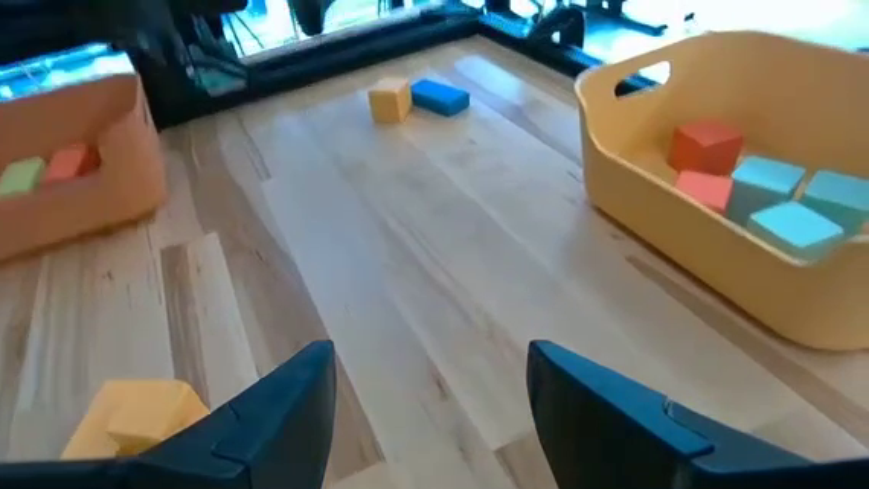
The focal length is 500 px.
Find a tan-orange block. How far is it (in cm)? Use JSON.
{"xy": [389, 96], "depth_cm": 45.8}
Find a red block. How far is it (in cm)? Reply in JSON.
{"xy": [73, 160], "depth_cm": 42.6}
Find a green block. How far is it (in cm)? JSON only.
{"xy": [20, 175], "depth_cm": 42.1}
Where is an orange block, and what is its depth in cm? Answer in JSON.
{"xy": [708, 142], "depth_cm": 32.0}
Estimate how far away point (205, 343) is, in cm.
29.4
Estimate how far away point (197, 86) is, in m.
0.534
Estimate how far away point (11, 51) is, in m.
0.735
